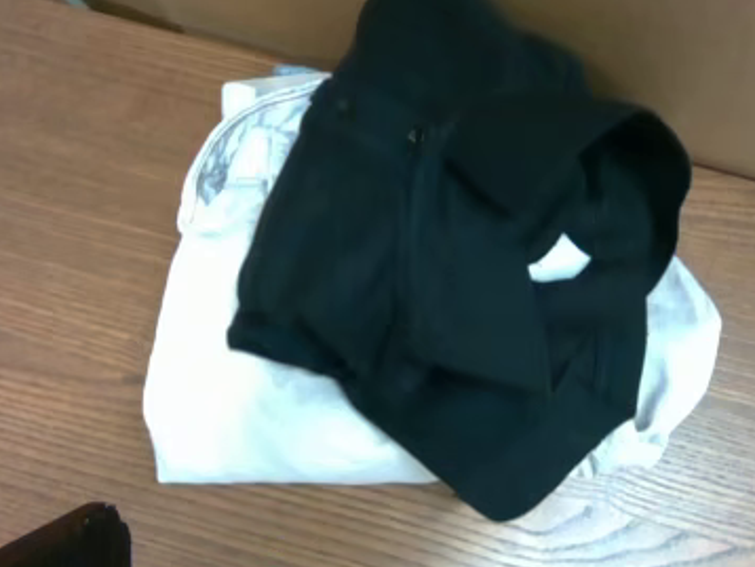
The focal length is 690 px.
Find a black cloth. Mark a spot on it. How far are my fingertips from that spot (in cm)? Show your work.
Where the fingertips would meet: at (454, 543), depth ≈ 9.5 cm
Black cloth: at (460, 161), depth ≈ 33.5 cm
Ahead = object depth - fingertip depth = 33.5 - 9.5 = 24.0 cm
Right of the fingertips ≈ 0.1 cm
Down from the fingertips ≈ -10.2 cm
Total distance = √(ahead² + right² + down²) = √(24.0² + 0.1² + (-10.2)²) = 26.1 cm
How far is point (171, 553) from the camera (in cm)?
41.8
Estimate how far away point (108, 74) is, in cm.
51.6
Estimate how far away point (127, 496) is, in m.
0.43
